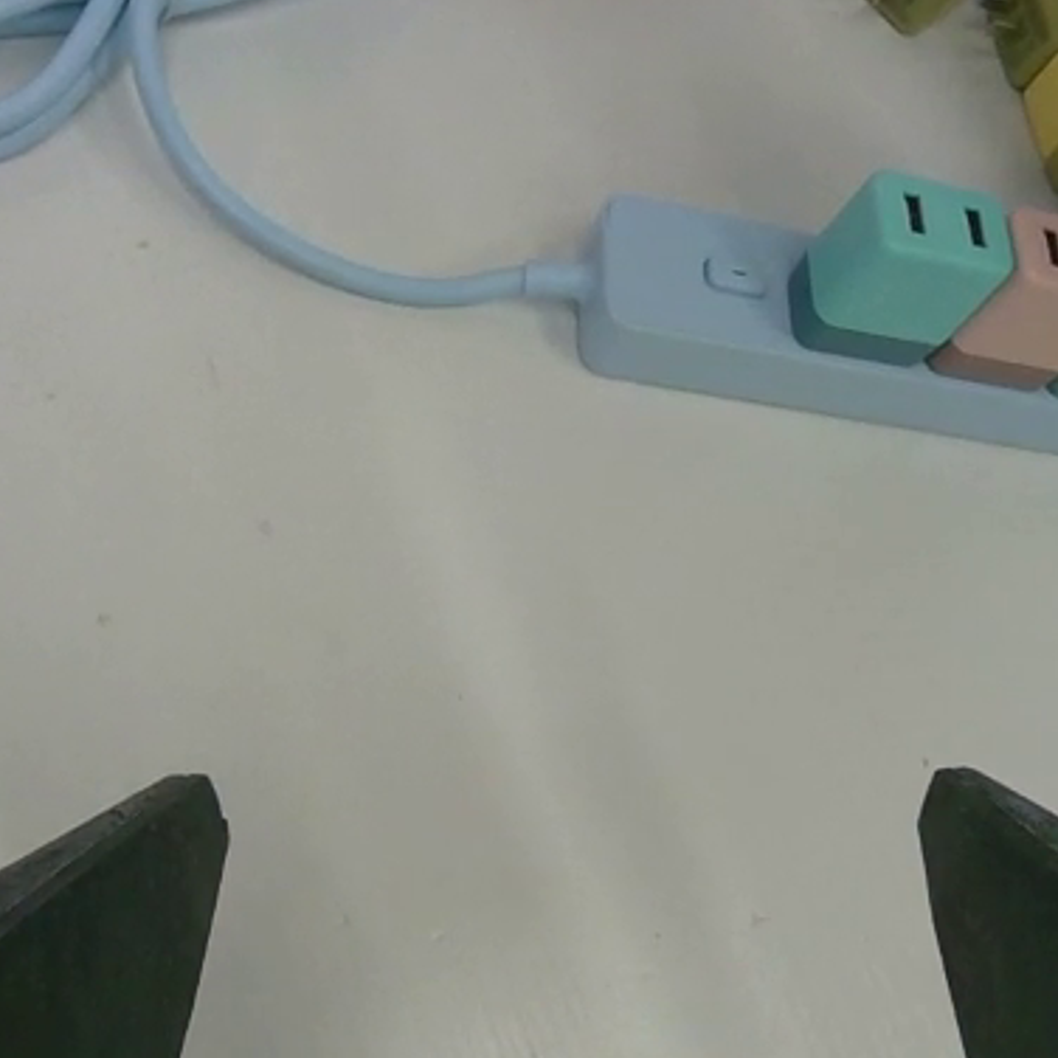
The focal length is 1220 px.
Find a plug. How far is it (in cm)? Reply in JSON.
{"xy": [913, 260], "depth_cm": 29.7}
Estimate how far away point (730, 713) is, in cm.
31.8
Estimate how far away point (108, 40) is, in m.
0.316
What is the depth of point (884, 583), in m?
0.349
